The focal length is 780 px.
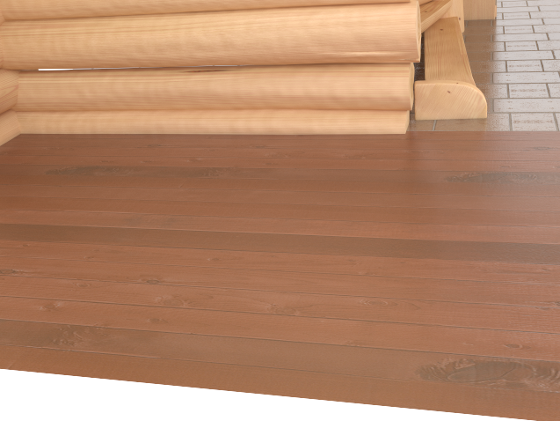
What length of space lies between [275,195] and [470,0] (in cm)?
544

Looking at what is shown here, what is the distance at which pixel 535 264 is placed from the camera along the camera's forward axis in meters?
3.58

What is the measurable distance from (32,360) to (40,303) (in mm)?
477

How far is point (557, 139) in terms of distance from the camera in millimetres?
5084

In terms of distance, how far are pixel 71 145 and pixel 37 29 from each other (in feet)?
3.10

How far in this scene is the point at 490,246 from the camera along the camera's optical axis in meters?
3.78

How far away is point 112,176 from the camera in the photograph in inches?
200

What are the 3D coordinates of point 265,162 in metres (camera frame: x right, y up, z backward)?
(-0.10, 0.32, -5.11)

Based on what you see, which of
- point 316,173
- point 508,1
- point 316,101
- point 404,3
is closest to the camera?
point 316,173

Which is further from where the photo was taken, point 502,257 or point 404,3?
point 404,3

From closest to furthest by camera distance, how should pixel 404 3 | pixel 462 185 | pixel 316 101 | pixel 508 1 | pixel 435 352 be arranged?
pixel 435 352
pixel 462 185
pixel 404 3
pixel 316 101
pixel 508 1

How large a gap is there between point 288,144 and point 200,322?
91.7 inches

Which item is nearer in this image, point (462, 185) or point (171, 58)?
point (462, 185)

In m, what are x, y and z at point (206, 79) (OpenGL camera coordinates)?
(-0.54, 0.96, -5.71)

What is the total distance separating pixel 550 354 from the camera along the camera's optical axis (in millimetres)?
2943

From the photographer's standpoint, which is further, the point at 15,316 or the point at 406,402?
the point at 15,316

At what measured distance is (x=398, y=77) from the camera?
5.35m

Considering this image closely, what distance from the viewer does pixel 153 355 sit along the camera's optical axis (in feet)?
10.3

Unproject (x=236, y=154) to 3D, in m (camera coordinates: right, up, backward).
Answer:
(-0.29, 0.38, -5.30)

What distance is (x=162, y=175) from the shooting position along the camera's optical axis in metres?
5.04

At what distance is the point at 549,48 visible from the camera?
7.46 m

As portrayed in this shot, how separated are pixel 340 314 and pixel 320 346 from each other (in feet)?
0.81

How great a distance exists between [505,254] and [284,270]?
1042 mm
